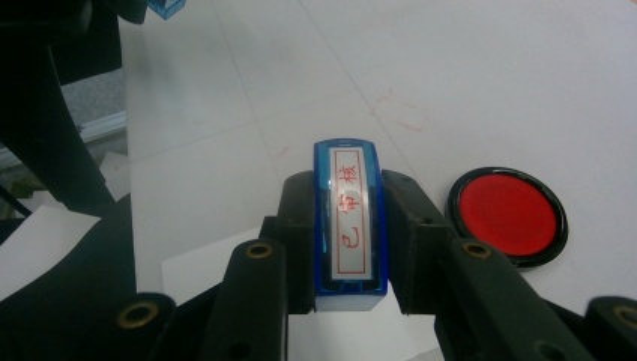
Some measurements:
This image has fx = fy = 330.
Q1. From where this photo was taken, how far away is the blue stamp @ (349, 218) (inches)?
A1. The blue stamp @ (349, 218) sits about 3.4 in away.

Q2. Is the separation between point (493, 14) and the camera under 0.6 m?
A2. yep

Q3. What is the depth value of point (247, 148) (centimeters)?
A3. That's 25.7 cm.

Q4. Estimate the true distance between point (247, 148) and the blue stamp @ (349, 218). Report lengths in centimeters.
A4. roughly 18.5 cm

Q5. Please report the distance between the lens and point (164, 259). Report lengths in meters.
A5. Somewhere near 0.213 m.

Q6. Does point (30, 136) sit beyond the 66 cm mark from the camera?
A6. nope

